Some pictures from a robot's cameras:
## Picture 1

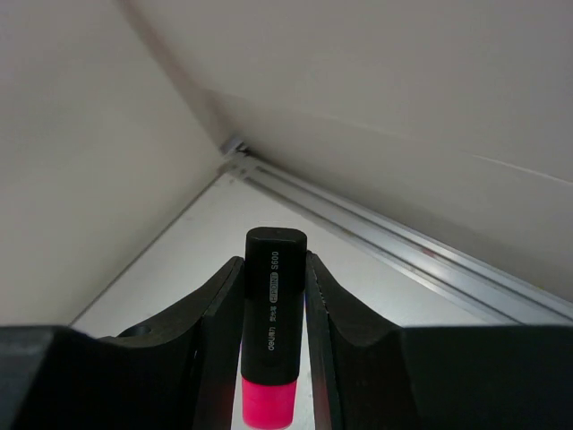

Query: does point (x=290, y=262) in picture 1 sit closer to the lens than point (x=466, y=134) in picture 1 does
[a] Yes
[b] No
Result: a
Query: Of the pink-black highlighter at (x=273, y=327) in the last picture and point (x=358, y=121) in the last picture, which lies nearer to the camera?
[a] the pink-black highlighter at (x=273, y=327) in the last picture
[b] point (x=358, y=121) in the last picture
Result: a
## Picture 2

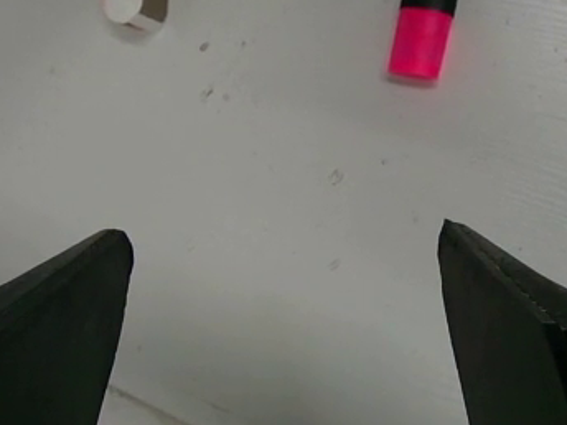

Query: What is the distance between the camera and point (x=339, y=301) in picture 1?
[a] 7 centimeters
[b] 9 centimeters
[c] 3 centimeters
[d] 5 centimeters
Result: b
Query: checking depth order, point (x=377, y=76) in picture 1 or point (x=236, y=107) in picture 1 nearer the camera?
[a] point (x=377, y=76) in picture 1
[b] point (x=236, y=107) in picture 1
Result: a
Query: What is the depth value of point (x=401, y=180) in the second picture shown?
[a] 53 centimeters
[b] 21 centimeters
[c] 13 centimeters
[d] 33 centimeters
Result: d
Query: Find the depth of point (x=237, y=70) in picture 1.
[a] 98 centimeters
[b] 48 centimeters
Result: b
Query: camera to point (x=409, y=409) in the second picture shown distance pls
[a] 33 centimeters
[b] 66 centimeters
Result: a
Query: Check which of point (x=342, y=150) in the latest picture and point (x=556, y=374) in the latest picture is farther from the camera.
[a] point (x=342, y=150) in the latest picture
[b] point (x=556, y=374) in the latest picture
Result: a
